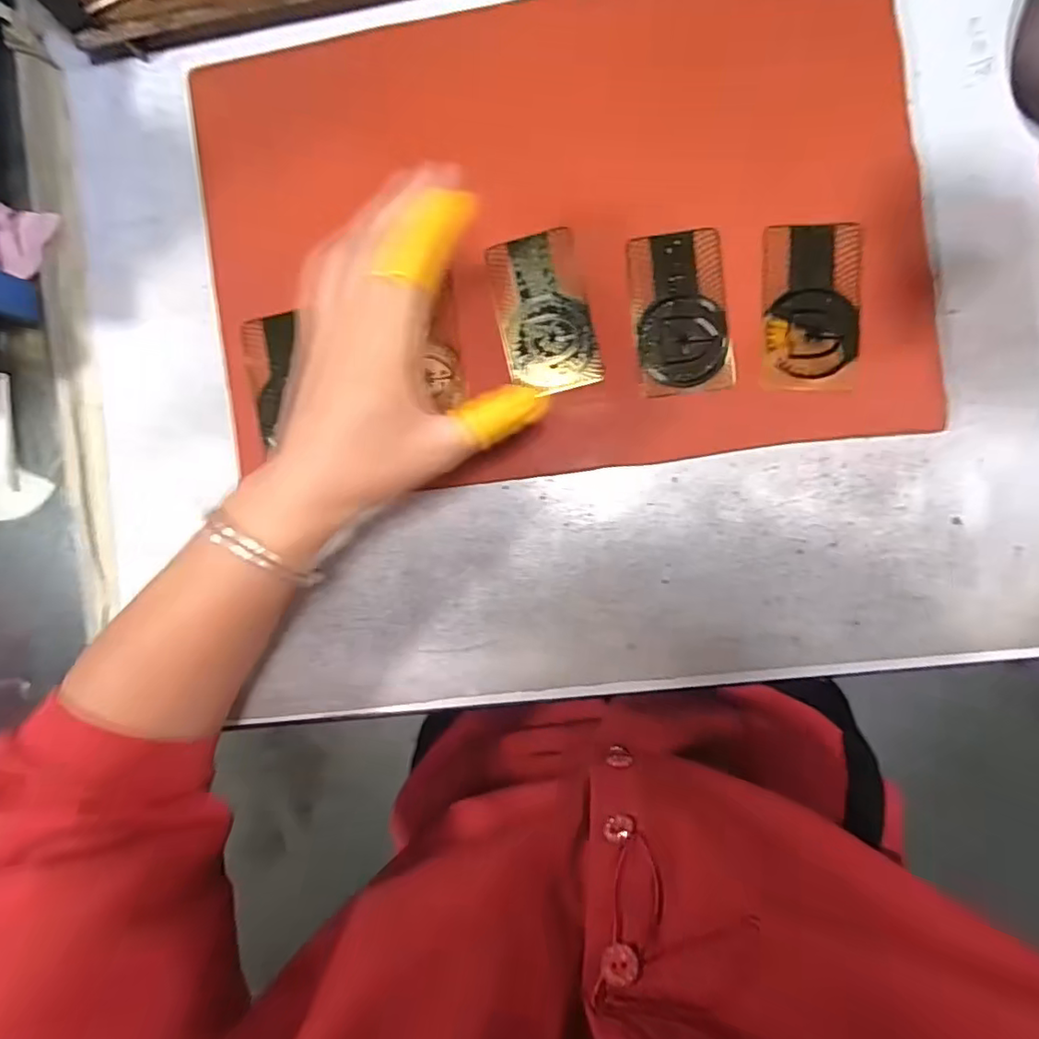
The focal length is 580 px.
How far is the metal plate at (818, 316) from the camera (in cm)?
30.7
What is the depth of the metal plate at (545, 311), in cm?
31.9
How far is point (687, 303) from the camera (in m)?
0.31
